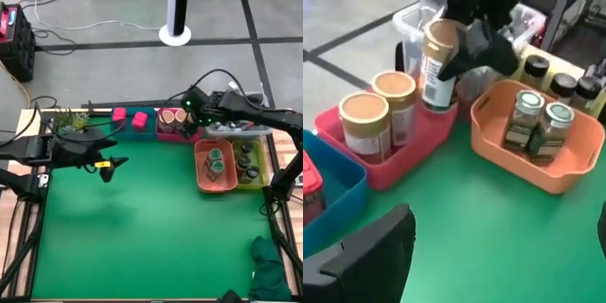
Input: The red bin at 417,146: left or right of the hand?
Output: left
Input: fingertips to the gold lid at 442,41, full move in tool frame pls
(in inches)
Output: 2.2 in to the left / 3.0 in up / 11.1 in forward
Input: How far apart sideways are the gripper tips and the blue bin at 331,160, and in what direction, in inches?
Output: 8.5 in to the left
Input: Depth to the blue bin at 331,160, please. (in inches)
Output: 16.0 in
